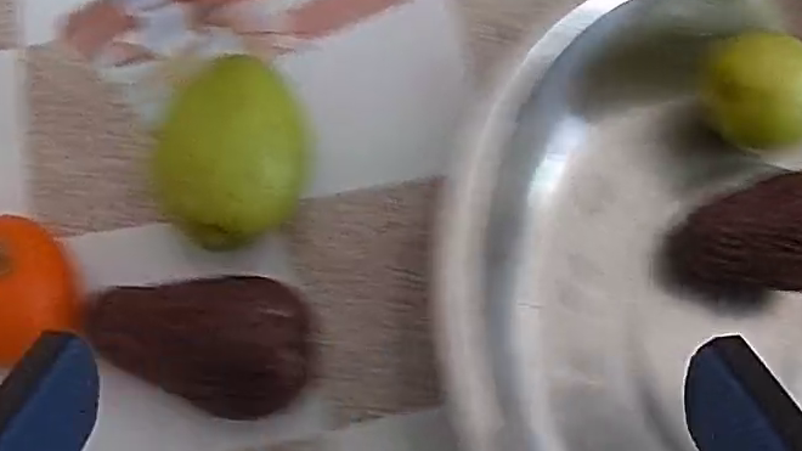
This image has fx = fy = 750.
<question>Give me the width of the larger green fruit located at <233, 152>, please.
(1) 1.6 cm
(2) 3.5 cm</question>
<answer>2</answer>
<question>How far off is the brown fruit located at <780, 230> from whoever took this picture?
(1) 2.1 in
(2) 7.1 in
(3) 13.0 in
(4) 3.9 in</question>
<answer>2</answer>
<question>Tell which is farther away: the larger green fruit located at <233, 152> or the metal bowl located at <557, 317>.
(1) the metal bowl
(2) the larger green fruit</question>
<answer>1</answer>
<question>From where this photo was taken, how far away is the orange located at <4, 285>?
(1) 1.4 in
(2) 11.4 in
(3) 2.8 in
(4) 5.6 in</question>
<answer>4</answer>
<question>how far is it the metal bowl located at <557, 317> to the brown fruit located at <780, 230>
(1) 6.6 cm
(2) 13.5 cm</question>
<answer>1</answer>
